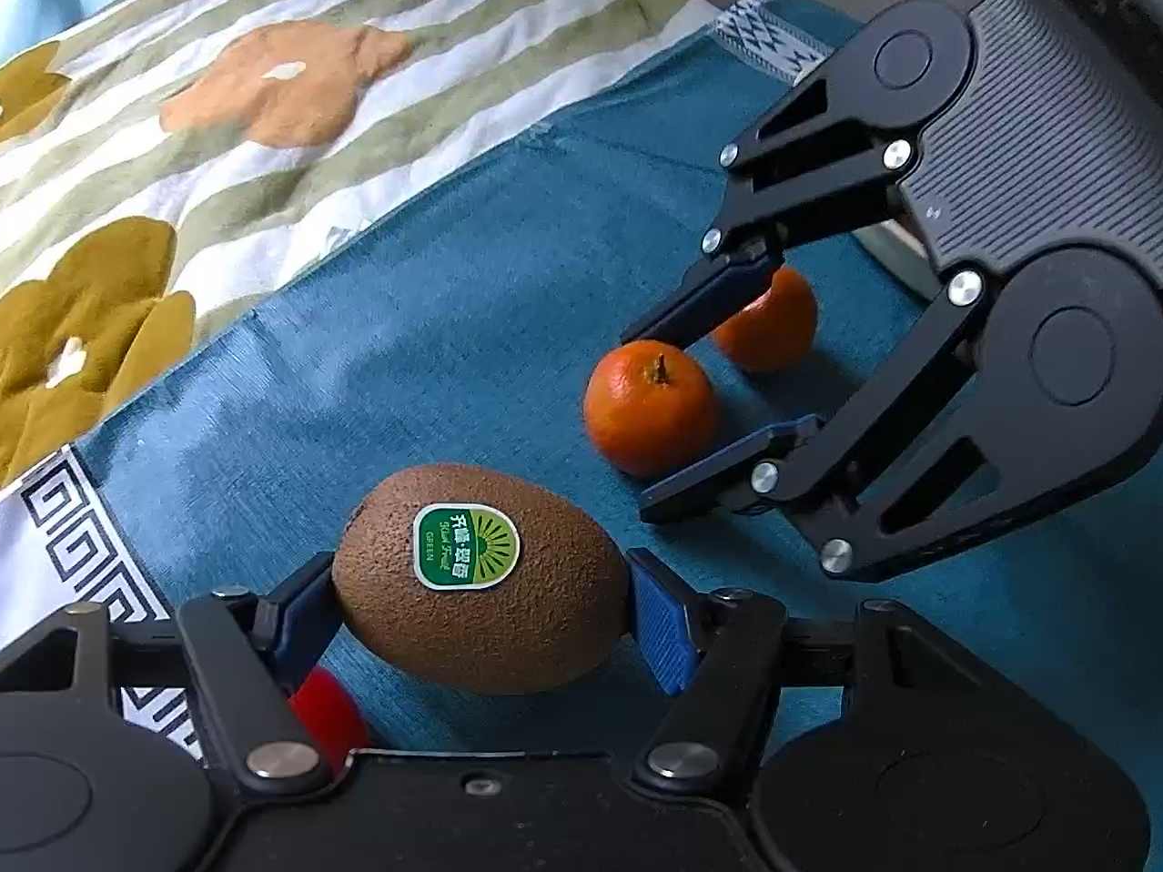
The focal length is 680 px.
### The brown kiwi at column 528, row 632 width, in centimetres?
6.0 centimetres

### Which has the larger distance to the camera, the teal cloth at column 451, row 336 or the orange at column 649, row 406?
the teal cloth

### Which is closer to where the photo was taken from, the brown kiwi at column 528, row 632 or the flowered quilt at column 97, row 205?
the brown kiwi

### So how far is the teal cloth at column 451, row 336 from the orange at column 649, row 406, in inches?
3.0 inches

